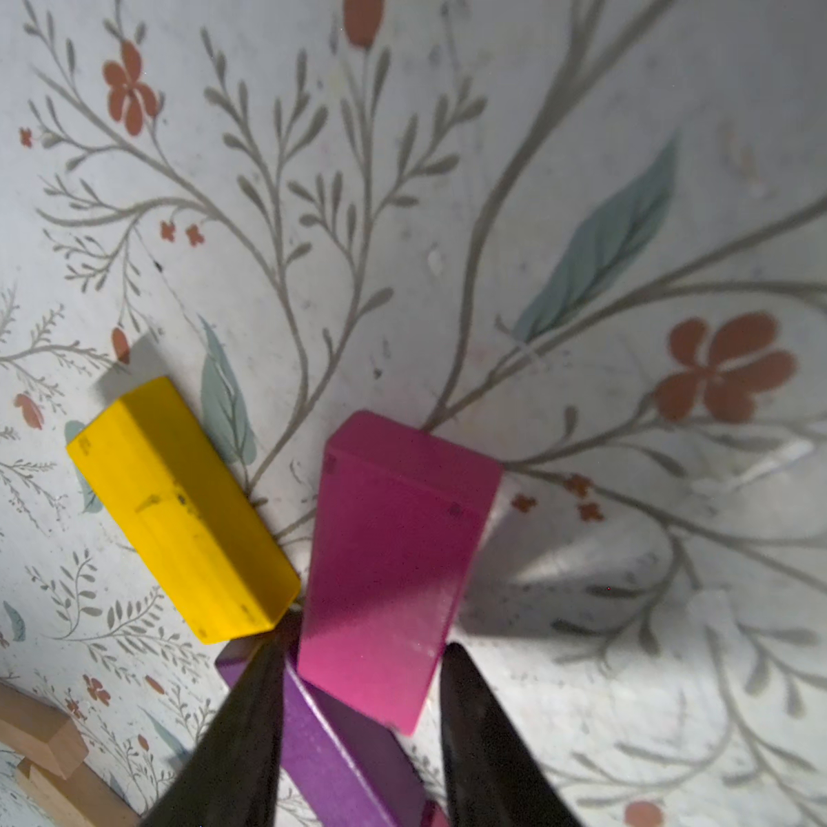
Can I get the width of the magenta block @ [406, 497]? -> Maybe 2.8 cm.
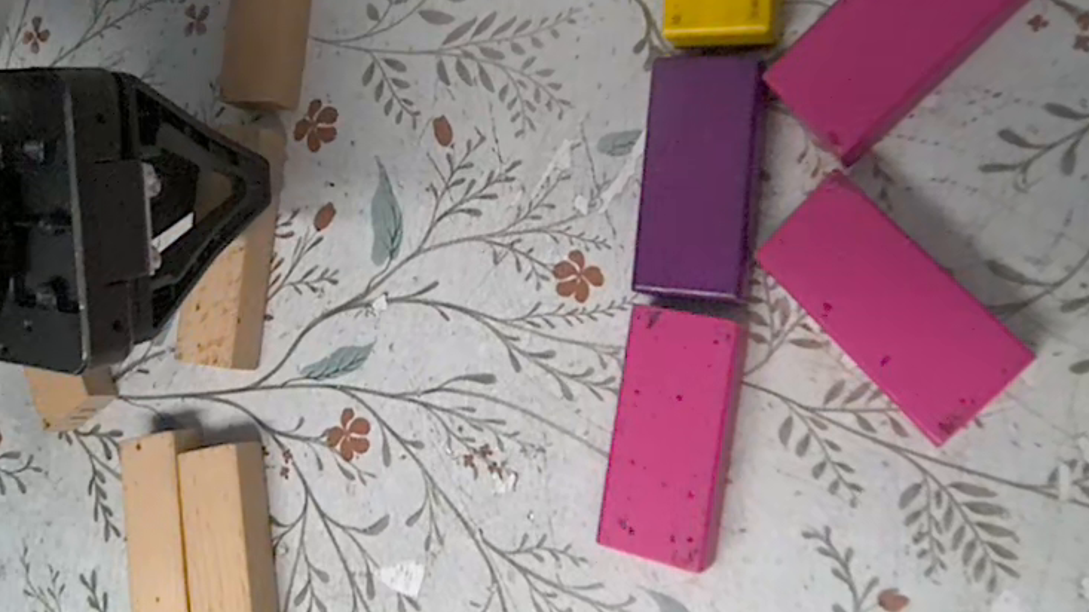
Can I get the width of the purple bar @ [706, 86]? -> Maybe 2.9 cm.
